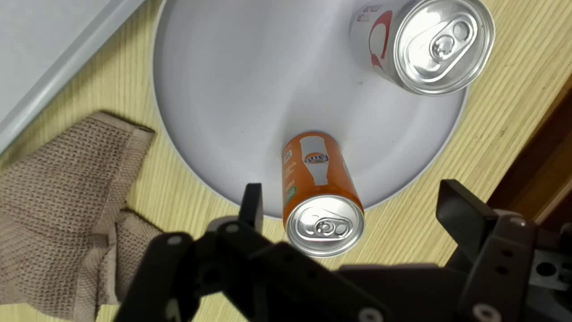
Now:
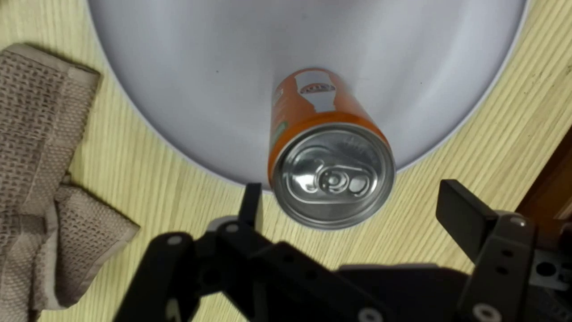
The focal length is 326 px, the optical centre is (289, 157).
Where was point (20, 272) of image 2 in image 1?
[90, 276]
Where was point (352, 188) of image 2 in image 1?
[337, 231]
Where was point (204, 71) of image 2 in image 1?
[232, 132]
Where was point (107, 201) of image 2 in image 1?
[152, 222]
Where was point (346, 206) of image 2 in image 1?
[334, 242]
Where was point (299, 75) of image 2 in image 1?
[303, 140]
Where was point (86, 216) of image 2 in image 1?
[137, 233]
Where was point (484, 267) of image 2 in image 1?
on the gripper
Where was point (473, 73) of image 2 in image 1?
[430, 136]
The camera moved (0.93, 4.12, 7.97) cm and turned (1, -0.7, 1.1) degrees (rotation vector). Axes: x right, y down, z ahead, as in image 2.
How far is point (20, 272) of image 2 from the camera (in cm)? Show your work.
Same point in image 1: (90, 276)
Lens distortion: small
Without the rotation = (90, 276) rotated by (-1, 0.7, -1.1) degrees = (96, 285)
Disparity in x = 96 - 20 = 76 px
Pixels from centre = 96 - 289 = -193 px
Depth = (focal length * move right - pixels from centre * move ahead) / disparity = (326 * 0.93 - (-193) * 7.97) / 76 = (303.18 - (-1538.21)) / 76 = 1841.39 / 76 = 24.2 cm
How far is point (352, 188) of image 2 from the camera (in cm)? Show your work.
Same point in image 1: (337, 231)
Lens distortion: small
Without the rotation = (337, 231) rotated by (-1, 0.7, -1.1) degrees = (343, 236)
Disparity in y = 236 - 188 = 48 px
Pixels from centre = 236 - 157 = 79 px
Depth = (focal length * move down - pixels from centre * move ahead) / disparity = (326 * 4.12 - 79 * 7.97) / 48 = (1343.12 - 629.63) / 48 = 713.49 / 48 = 14.9 cm
